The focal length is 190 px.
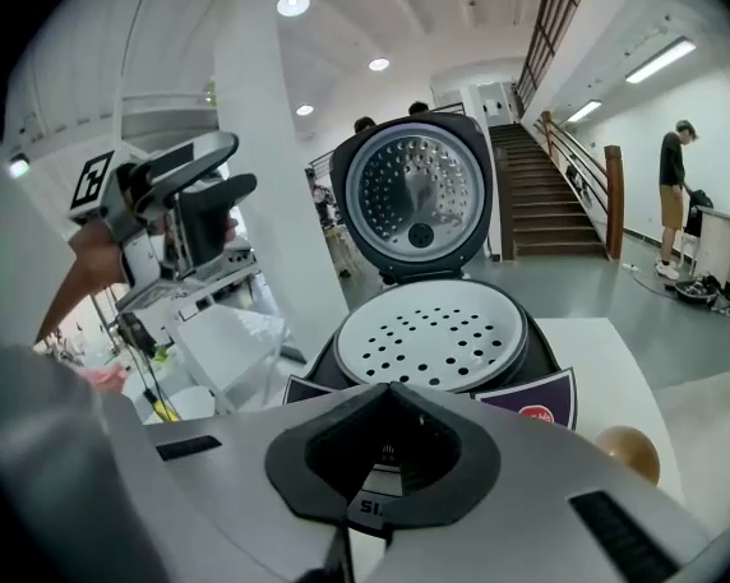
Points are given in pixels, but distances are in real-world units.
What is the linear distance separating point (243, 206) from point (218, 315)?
1.479 metres

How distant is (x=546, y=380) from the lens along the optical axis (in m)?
0.081

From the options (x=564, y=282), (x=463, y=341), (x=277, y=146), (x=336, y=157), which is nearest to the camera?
(x=463, y=341)

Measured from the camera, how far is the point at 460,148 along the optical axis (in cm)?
23.2

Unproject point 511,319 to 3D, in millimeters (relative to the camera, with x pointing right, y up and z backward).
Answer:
(170, -34, -186)

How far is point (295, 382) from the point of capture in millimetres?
156

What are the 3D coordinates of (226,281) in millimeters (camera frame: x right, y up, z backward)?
(-603, 43, -760)

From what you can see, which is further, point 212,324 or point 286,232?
point 212,324

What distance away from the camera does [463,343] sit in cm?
22.8

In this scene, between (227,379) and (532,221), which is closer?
(227,379)

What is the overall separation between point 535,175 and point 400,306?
3902 mm

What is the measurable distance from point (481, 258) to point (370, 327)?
7.884 feet

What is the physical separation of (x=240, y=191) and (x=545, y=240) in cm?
285.3

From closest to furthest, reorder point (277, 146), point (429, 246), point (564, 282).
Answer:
point (429, 246) → point (277, 146) → point (564, 282)

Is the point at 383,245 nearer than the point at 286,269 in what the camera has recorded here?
Yes

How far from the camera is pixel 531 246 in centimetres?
176.5

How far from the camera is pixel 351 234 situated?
1.163 ft

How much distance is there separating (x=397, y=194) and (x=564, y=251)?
8.580ft

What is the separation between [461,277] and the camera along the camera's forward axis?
0.333 meters

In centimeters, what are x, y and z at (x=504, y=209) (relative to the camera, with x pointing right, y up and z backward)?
(148.6, 89.6, -165.9)

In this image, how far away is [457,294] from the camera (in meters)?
0.297

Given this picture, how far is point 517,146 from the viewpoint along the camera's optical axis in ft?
9.033

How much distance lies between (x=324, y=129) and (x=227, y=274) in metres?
7.681
